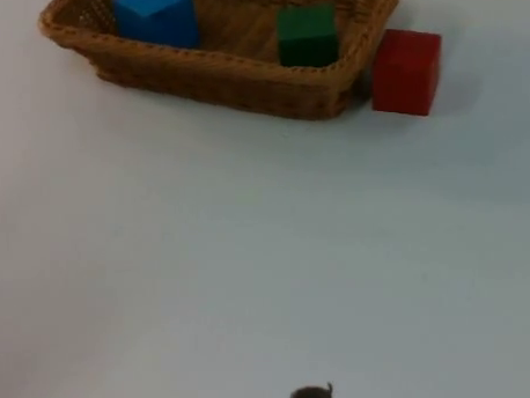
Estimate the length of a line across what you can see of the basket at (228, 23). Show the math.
Physical size ≈ 29.5 cm
Edges: (48, 6), (378, 38)
Size in pixels = sqrt((378 - 48)^2 + (38 - 6)^2) = 332 px
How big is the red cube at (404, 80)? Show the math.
Physical size ≈ 6.7 cm
Edges: (401, 113), (410, 31)
Size in pixels = sqrt((410 - 401)^2 + (113 - 31)^2) = 82 px
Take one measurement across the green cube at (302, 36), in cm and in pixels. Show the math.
Physical size ≈ 4.7 cm
Edges: (277, 39), (336, 34)
Size in pixels = sqrt((336 - 277)^2 + (39 - 34)^2) = 59 px
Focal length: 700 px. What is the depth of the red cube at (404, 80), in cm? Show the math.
Depth = focal length * physical size / size in pixels = 700 * 6.7 / 82 = 57.2 cm
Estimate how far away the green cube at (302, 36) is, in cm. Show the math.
Depth = focal length * physical size / size in pixels = 700 * 4.7 / 59 = 55.8 cm
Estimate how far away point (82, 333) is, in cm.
47.1
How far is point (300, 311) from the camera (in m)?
0.474
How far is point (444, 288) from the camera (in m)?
0.480
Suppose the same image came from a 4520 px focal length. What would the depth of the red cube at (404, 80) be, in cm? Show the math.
Depth = focal length * physical size / size in pixels = 4520 * 6.7 / 82 = 369.3 cm
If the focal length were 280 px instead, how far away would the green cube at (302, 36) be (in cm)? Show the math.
Depth = focal length * physical size / size in pixels = 280 * 4.7 / 59 = 22.3 cm
